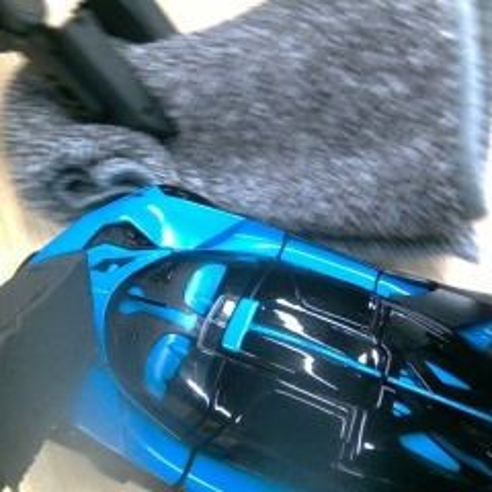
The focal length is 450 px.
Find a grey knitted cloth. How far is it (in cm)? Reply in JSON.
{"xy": [324, 97], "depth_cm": 11.7}
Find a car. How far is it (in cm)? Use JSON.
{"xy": [294, 374], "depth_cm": 8.8}
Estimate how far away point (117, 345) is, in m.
0.085
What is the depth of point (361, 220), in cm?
11.8
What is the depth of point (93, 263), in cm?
9.3
